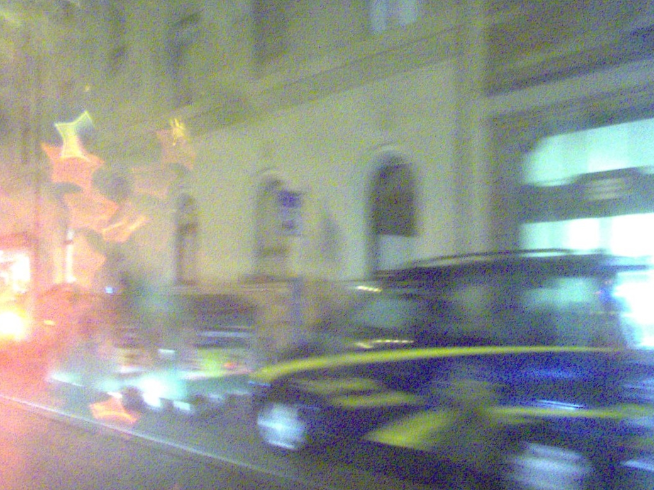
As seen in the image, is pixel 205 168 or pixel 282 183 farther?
pixel 205 168

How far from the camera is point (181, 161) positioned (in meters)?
14.1

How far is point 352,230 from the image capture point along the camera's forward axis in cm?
1039

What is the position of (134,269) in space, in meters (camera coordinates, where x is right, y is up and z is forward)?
(-4.59, -0.58, 15.32)

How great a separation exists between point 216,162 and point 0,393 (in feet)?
19.1

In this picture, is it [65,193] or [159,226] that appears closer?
[159,226]

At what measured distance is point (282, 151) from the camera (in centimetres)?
1176

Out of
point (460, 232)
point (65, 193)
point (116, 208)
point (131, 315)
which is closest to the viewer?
point (131, 315)

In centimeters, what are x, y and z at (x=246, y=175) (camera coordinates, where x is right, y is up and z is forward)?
(-155, 131, 1245)

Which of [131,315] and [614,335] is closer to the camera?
[614,335]

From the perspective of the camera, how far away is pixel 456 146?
353 inches

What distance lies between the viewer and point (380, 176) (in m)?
10.7

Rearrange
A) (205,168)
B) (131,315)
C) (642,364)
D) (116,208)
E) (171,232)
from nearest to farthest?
(642,364)
(131,315)
(205,168)
(171,232)
(116,208)

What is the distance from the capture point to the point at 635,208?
7227 mm

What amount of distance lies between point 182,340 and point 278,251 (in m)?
5.06

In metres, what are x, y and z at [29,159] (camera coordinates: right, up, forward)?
(-9.72, 2.72, 21.45)

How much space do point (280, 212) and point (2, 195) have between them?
1512cm

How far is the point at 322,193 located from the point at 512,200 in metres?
3.70

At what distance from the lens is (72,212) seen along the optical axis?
18.0m

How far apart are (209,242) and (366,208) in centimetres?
421

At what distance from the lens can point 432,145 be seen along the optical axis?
928 cm

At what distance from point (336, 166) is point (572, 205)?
4.24 meters

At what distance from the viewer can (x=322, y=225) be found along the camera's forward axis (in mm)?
10824
